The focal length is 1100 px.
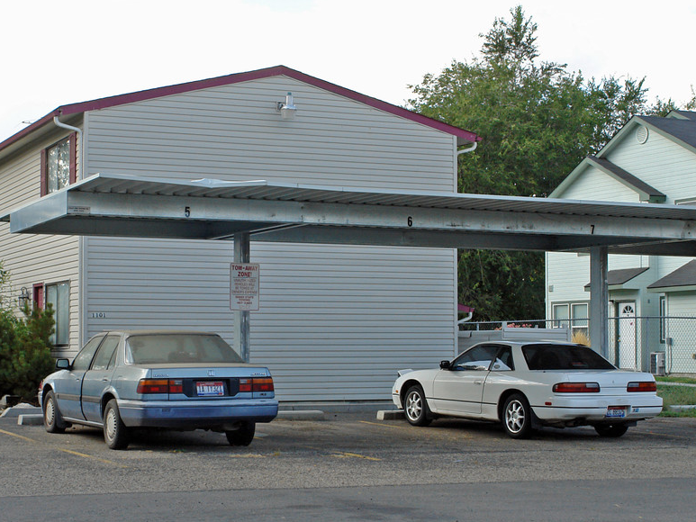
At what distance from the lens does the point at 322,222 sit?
15717 mm

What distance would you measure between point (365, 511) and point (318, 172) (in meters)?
14.3

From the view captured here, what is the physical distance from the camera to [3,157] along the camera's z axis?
2534cm

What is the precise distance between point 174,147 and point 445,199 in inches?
312

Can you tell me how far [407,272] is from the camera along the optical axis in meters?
23.2

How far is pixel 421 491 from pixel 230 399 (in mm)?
3650

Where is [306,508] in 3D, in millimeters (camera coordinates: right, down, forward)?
(-340, 2031, 9039)

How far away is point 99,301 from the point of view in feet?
67.8

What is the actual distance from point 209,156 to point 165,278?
2.60 m

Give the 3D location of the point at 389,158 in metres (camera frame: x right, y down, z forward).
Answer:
(0.88, -2.16, 23.21)

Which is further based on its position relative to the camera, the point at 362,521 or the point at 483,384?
the point at 483,384

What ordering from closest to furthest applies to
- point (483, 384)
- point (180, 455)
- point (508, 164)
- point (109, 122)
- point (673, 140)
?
1. point (180, 455)
2. point (483, 384)
3. point (109, 122)
4. point (673, 140)
5. point (508, 164)

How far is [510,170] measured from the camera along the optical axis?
162ft

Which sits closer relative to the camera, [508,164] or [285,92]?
[285,92]

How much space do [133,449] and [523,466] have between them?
4.69m

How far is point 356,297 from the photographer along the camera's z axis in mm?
22774

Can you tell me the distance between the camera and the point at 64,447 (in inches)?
529

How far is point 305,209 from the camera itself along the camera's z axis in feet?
51.2

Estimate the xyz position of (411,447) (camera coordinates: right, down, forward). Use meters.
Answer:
(0.79, 2.35, 13.82)

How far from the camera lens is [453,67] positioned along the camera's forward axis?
5668 centimetres

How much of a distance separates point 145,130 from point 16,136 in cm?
331

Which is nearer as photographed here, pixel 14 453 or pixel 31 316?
pixel 14 453

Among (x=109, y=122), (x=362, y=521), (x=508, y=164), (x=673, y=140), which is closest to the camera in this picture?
(x=362, y=521)
